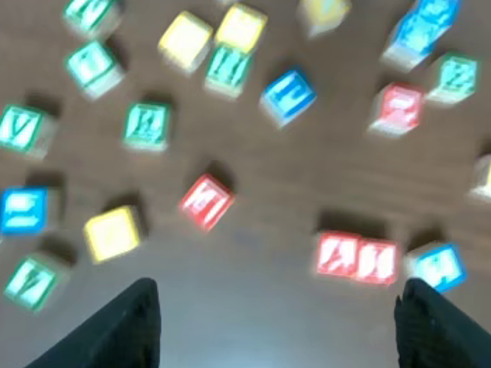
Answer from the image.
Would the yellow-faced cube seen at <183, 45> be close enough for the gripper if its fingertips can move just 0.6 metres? Yep
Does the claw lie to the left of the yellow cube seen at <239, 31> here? Nope
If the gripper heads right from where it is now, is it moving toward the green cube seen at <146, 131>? Nope
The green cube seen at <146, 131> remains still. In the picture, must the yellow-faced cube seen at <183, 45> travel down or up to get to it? Down
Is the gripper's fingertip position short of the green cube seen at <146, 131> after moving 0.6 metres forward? Nope
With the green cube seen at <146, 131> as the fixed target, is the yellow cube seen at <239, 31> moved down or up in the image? Down
